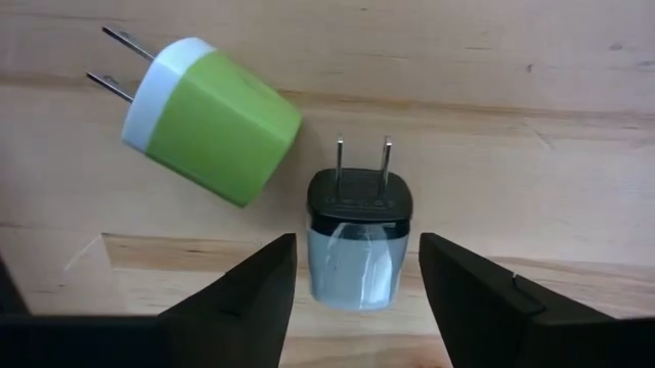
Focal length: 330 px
Between pixel <425, 244> and pixel <235, 236>, the more distant from the lens is pixel <235, 236>.
The small charger plug at <360, 244> sits 8.6 cm from the camera.
Between pixel <203, 248> and pixel <185, 116>, the one lying at greater depth is pixel <203, 248>.
The range from the camera to pixel <517, 27> is 8.8 cm.
The estimated depth of pixel <596, 29> from the camera is 8.7 cm.
Straight-line distance, the small charger plug at <360, 244> to pixel <203, 248>: 7.2 cm.
